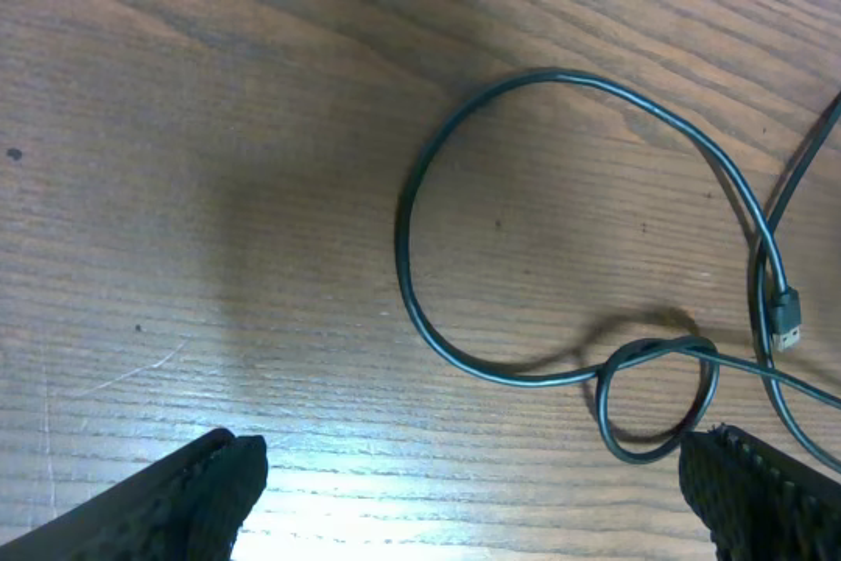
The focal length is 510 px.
how much further forward from the jaw tips to the plug Estimated 129 millimeters.
Which way is the plug, left or right of the gripper jaws? Hmm, right.
